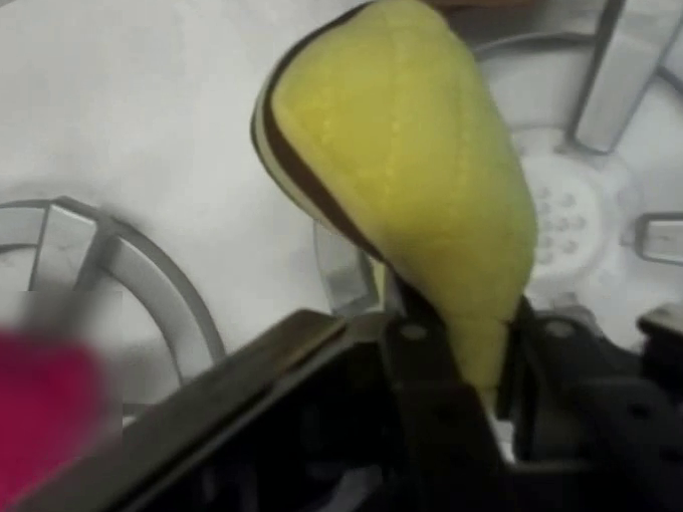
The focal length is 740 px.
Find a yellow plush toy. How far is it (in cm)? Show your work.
Location: (382, 135)
Endpoints: (361, 248), (498, 116)
Size in pixels = √((498 − 361)² + (248 − 116)²) = 190 px
Real size ≈ 3.8 cm
Depth = focal length × real size / size in pixels = 740 × 3.8 / 190 = 14.8 cm
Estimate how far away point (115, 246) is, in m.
0.23
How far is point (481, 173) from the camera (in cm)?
14.0
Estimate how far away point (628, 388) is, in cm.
10.3
